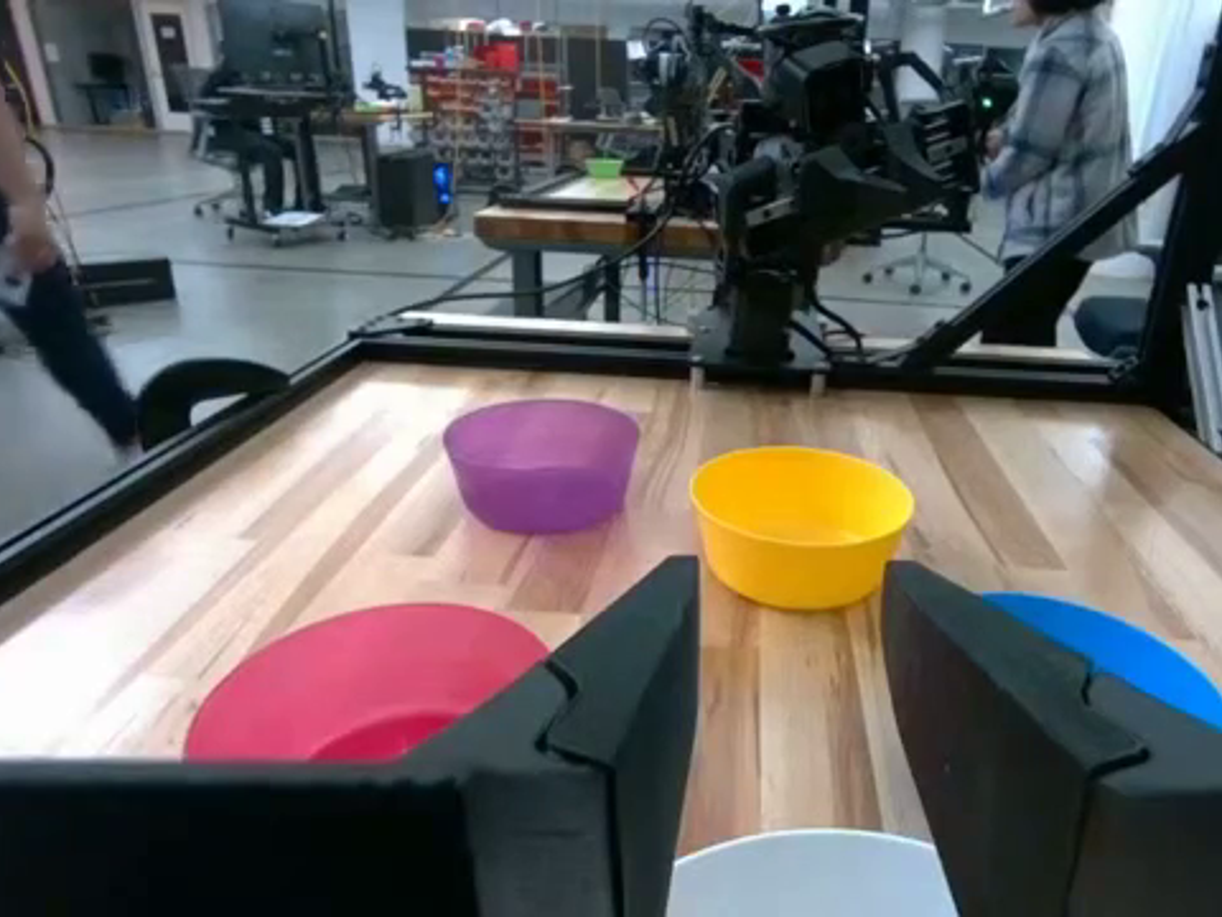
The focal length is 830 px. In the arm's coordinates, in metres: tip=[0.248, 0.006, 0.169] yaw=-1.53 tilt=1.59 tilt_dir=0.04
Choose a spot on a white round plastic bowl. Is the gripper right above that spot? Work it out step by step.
White round plastic bowl: at (795, 874)
Where the gripper would land: below the image
Offset right in the image ≈ 0.015 m
Offset up in the image ≈ 0.072 m
Image right, in the arm's axes = (cos(yaw), sin(yaw)) = (cos(-1.53), sin(-1.53)) = (0.041, -0.999)
Image up, in the arm's axes = (-sin(yaw), cos(yaw)) = (0.999, 0.041)
Move = offset right × image right + offset up × image up = 0.015 × (0.041, -0.999) + 0.072 × (0.999, 0.041) = (0.073, -0.012) m
Target = tip + move = (0.248, 0.006) + (0.073, -0.012) = (0.321, -0.006) m
Distance to move = √(0.073² + (-0.012)²) = 0.074 m
Lined up (within 0.02 m)? 0.074 ≥ 0.02, so no
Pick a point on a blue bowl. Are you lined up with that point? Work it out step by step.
Blue bowl: at (1116, 645)
Where the gripper would land: below the image
Offset right in the image ≈ 0.161 m
Offset up in the image ≈ 0.206 m
Image right, in the arm's axes = (cos(yaw), sin(yaw)) = (cos(-1.53), sin(-1.53)) = (0.041, -0.999)
Image up, in the arm's axes = (-sin(yaw), cos(yaw)) = (0.999, 0.041)
Move = offset right × image right + offset up × image up = 0.161 × (0.041, -0.999) + 0.206 × (0.999, 0.041) = (0.212, -0.152) m
Target = tip + move = (0.248, 0.006) + (0.212, -0.152) = (0.460, -0.146) m
Distance to move = √(0.212² + (-0.152)²) = 0.261 m
Lined up (within 0.02 m)? 0.261 ≥ 0.02, so no
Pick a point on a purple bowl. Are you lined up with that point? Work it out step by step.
Purple bowl: at (568, 480)
Where the gripper would land: below the image
Offset right in the image ≈ -0.094 m
Offset up in the image ≈ 0.347 m
Image right, in the arm's axes = (cos(yaw), sin(yaw)) = (cos(-1.53), sin(-1.53)) = (0.041, -0.999)
Image up, in the arm's axes = (-sin(yaw), cos(yaw)) = (0.999, 0.041)
Move = offset right × image right + offset up × image up = -0.094 × (0.041, -0.999) + 0.347 × (0.999, 0.041) = (0.343, 0.108) m
Target = tip + move = (0.248, 0.006) + (0.343, 0.108) = (0.591, 0.114) m
Distance to move = √(0.343² + 0.108²) = 0.360 m
Lined up (within 0.02 m)? 0.360 ≥ 0.02, so no
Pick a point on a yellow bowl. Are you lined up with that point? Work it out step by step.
Yellow bowl: at (805, 510)
Where the gripper would land: below the image
Offset right in the image ≈ 0.045 m
Offset up in the image ≈ 0.366 m
Image right, in the arm's axes = (cos(yaw), sin(yaw)) = (cos(-1.53), sin(-1.53)) = (0.041, -0.999)
Image up, in the arm's axes = (-sin(yaw), cos(yaw)) = (0.999, 0.041)
Move = offset right × image right + offset up × image up = 0.045 × (0.041, -0.999) + 0.366 × (0.999, 0.041) = (0.367, -0.030) m
Target = tip + move = (0.248, 0.006) + (0.367, -0.030) = (0.615, -0.024) m
Distance to move = √(0.367² + (-0.030)²) = 0.368 m
Lined up (within 0.02 m)? 0.368 ≥ 0.02, so no
